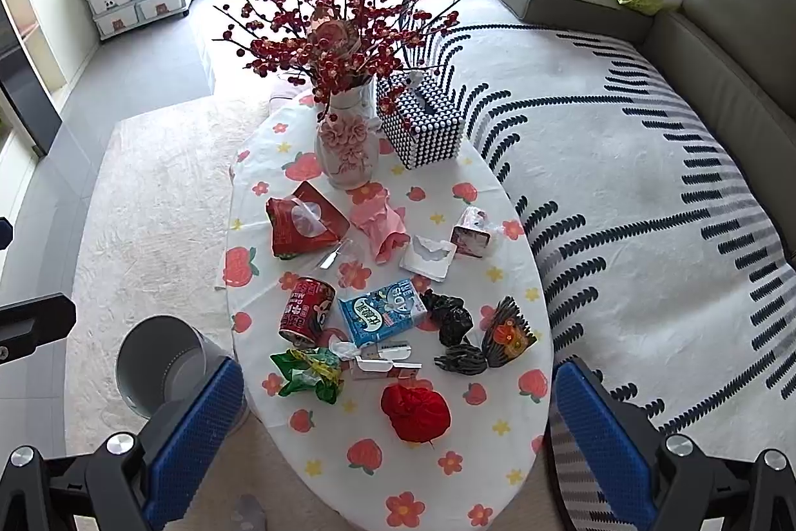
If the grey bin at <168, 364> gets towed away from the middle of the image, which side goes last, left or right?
right
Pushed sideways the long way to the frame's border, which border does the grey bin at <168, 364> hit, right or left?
right
